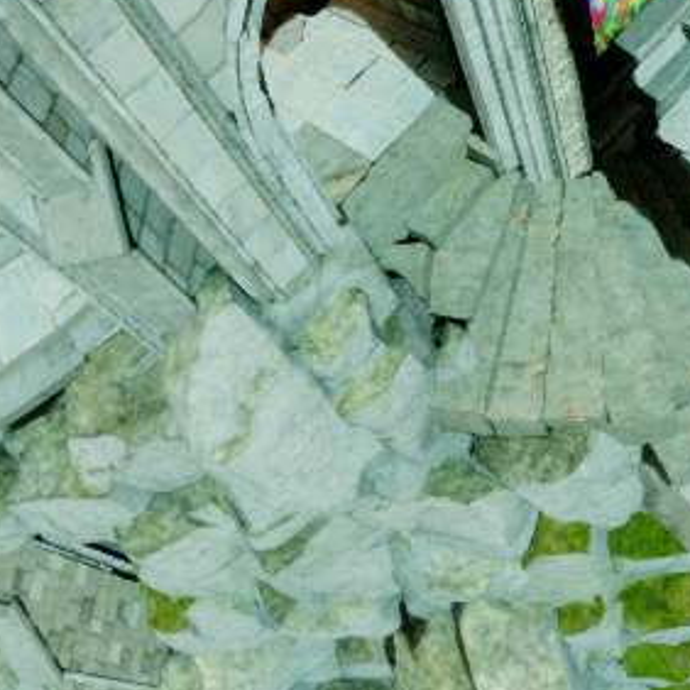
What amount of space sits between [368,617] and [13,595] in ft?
22.0

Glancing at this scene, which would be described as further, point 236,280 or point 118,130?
point 236,280

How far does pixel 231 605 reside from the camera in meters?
16.5

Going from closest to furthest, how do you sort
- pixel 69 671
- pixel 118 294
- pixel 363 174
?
pixel 118 294
pixel 363 174
pixel 69 671

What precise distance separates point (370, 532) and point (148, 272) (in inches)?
273

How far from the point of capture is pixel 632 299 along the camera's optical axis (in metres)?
10.0

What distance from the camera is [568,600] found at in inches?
554

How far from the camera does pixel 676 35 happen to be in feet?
37.5

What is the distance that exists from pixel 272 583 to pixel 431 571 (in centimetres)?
338

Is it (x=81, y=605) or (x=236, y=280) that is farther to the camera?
(x=81, y=605)

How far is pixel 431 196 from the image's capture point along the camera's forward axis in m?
10.6

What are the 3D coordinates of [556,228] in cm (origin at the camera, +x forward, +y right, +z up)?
(1050, 290, 162)

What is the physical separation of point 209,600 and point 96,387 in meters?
6.80

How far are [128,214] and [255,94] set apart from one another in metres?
1.64

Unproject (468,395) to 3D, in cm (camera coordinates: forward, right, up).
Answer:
(962, 152, -58)

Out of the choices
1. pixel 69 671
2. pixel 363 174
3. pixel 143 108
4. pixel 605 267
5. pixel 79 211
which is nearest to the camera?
pixel 143 108

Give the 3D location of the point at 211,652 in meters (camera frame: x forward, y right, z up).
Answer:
(17.75, -2.86, -6.56)

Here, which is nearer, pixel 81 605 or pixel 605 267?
pixel 605 267

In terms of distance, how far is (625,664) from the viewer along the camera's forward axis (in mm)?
15023

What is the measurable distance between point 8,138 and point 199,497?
23.0ft

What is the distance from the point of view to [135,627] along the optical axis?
60.9 feet

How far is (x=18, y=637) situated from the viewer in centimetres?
1553

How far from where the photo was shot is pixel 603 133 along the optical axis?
10861mm
